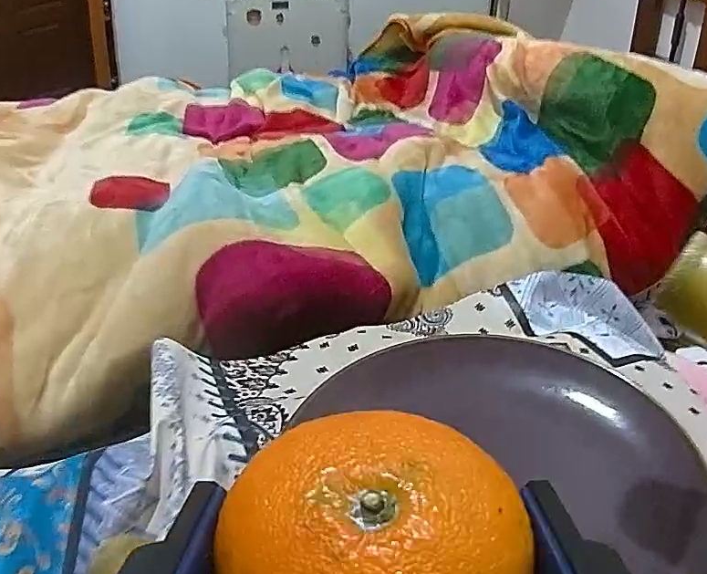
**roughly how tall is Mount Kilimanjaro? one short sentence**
Mount Kilimanjaro is about 5,895 metres tall.

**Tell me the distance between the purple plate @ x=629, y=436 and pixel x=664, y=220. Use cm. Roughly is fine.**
38 cm

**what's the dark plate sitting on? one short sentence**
The dark plate is sitting on a patterned cloth.

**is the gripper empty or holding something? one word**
Holding

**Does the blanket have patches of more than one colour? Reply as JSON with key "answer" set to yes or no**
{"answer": "yes"}

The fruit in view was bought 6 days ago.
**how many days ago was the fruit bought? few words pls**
6 days ago

